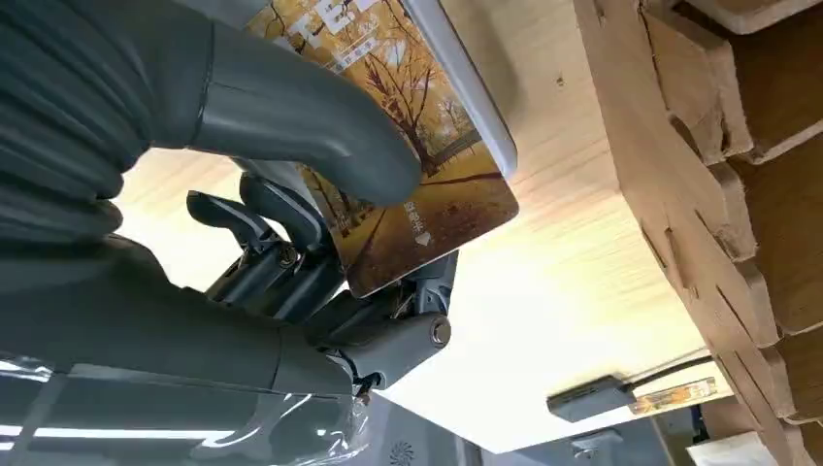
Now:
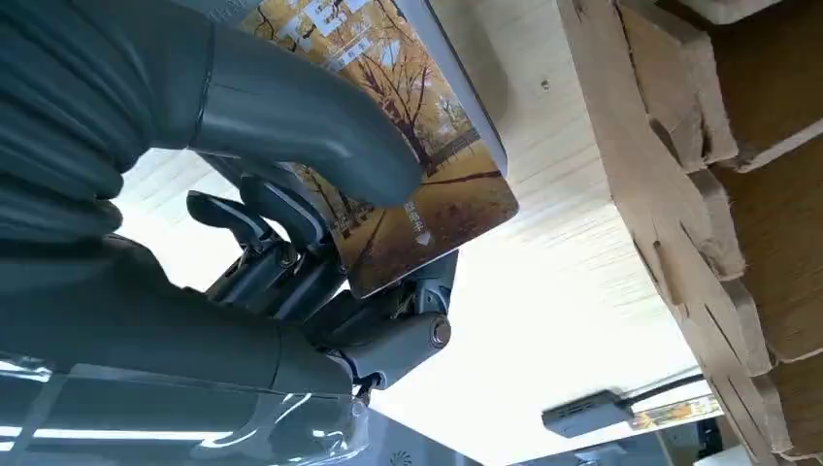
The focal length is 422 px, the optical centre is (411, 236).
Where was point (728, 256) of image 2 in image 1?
[742, 239]
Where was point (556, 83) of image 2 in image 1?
[569, 80]
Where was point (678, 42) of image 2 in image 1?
[702, 48]
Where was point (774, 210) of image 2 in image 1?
[780, 197]
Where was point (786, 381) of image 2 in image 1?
[791, 352]
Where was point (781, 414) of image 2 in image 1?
[787, 381]
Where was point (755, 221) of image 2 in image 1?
[762, 208]
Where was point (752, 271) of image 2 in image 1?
[763, 252]
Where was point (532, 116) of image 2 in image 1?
[545, 111]
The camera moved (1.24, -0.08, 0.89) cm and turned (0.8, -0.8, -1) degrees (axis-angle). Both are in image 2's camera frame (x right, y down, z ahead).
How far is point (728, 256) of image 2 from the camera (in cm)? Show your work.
Match in image 1: (742, 239)
Lens distortion: small
With the camera's turn undone = (742, 239) rotated by (-0.8, 0.8, 1) degrees = (752, 251)
Parallax in x = 752 - 728 = 24 px
Pixels from centre = 752 - 411 = 341 px
Depth = (focal length * move right - pixels from centre * move ahead) / parallax = (422 * 1.24 - 341 * 0.89) / 24 = (523.28 - 303.49) / 24 = 219.79 / 24 = 9.2 cm
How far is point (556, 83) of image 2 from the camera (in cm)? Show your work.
Match in image 1: (569, 80)
Lens distortion: small
With the camera's turn undone = (569, 80) rotated by (-0.8, 0.8, 1) degrees = (578, 89)
Parallax in x = 578 - 556 = 22 px
Pixels from centre = 578 - 411 = 167 px
Depth = (focal length * move right - pixels from centre * move ahead) / parallax = (422 * 1.24 - 167 * 0.89) / 22 = (523.28 - 148.63) / 22 = 374.65 / 22 = 17.0 cm
